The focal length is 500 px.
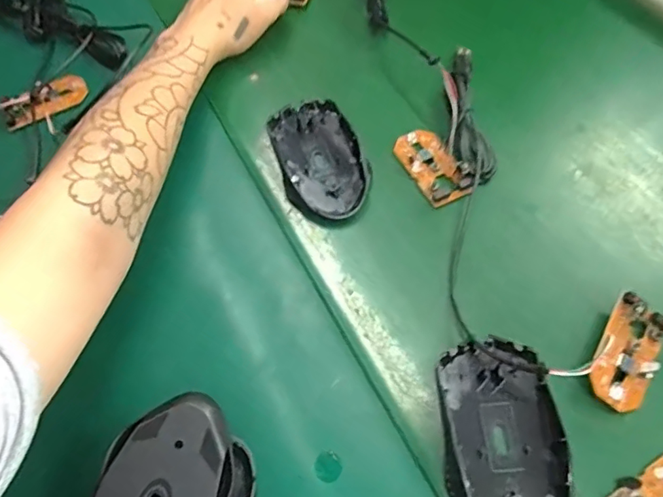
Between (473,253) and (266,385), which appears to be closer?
(266,385)

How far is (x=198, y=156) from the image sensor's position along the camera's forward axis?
1.272 feet

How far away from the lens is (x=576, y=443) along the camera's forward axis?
288 mm

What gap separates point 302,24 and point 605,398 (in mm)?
400

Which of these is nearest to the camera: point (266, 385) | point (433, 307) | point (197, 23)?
point (266, 385)

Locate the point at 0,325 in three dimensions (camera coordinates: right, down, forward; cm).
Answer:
(-13.7, 3.2, 20.7)

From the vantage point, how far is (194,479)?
0.255 m

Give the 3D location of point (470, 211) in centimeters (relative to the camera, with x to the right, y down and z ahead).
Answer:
(10.3, -2.7, 37.1)

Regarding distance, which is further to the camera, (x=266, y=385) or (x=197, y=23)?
(x=197, y=23)

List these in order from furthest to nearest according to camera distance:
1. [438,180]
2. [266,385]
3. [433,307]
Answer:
1. [438,180]
2. [433,307]
3. [266,385]

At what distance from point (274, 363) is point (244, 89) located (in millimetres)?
244

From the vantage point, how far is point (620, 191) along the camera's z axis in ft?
1.226

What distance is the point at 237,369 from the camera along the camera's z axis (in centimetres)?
30.2

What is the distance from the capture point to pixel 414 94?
0.442 m

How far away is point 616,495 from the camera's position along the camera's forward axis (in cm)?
27.0

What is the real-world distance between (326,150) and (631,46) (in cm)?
29.8

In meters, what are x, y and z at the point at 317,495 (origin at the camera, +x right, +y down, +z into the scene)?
(-0.008, 0.133, 0.270)

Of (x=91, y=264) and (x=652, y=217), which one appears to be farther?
(x=652, y=217)

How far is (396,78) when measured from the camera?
45.2 centimetres

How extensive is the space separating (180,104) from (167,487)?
0.247 meters

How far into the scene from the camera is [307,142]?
40.2 cm

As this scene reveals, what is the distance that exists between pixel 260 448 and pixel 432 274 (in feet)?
0.526

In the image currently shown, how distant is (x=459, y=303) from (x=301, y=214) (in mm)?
128
